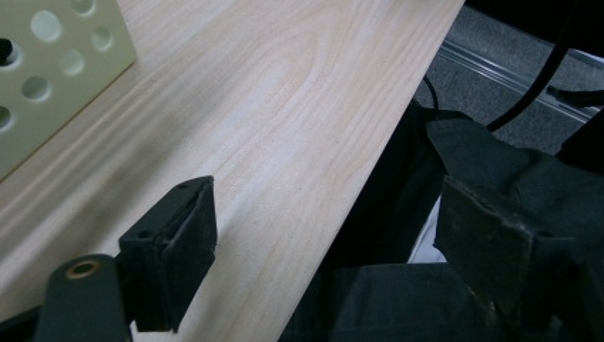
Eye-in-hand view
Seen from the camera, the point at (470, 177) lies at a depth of two hundred thirty-seven millimetres.
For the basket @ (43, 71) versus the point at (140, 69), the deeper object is the point at (140, 69).
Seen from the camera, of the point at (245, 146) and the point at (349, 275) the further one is the point at (349, 275).
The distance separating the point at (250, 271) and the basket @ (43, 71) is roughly ninety-seven millimetres.
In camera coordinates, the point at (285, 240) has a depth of one hundred seventeen millimetres.
